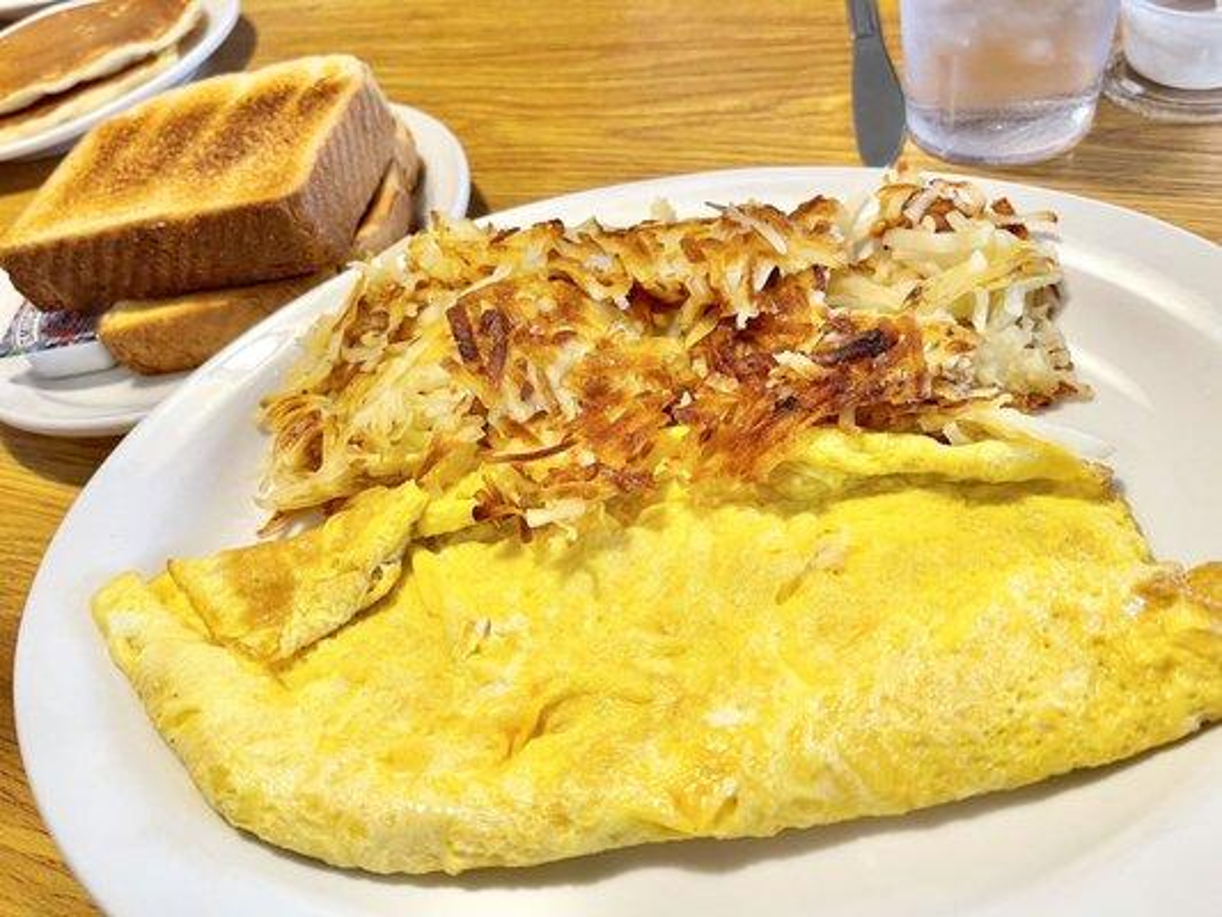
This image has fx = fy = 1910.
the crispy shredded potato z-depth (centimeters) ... 41.3
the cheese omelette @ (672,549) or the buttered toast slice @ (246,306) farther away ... buttered toast slice
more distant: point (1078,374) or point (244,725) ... point (1078,374)
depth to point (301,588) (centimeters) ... 38.6
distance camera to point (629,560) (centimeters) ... 38.1
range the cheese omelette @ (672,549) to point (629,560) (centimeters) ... 0.9
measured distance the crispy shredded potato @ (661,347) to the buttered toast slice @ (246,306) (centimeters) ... 15.3
